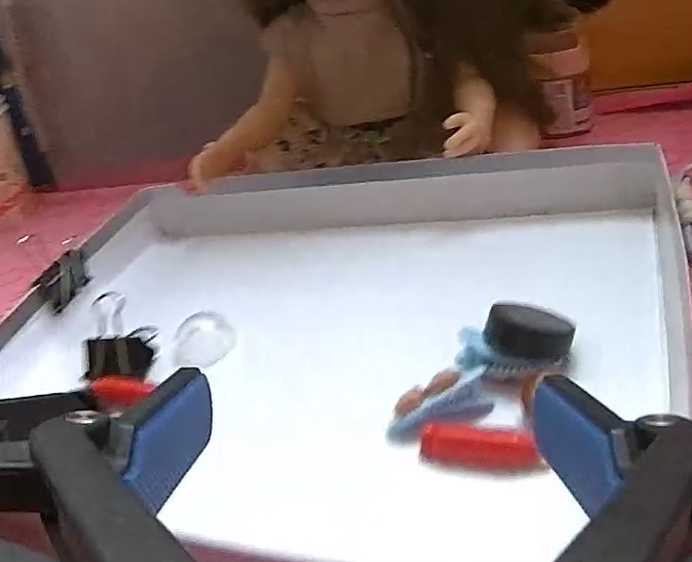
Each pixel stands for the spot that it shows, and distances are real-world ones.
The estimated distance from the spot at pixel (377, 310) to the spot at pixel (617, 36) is 25.3 cm.
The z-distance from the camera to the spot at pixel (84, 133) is 55.5 cm.
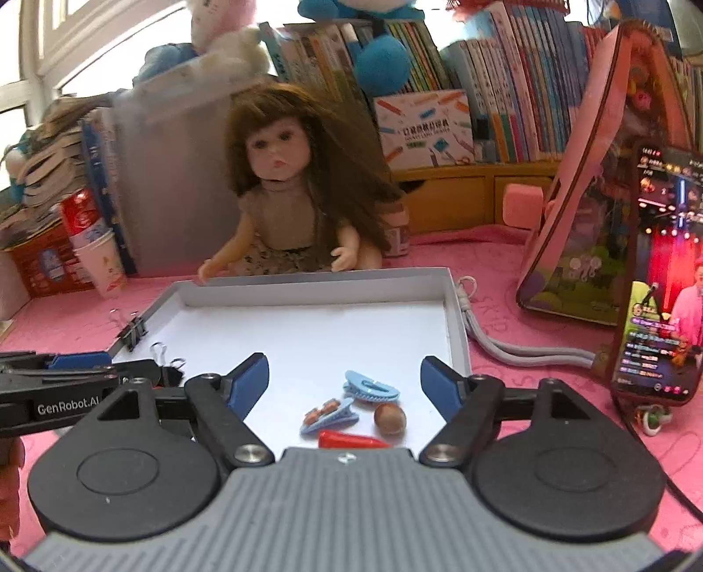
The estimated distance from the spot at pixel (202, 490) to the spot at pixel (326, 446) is 15.2 cm.
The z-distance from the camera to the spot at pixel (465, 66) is 33.1 cm.
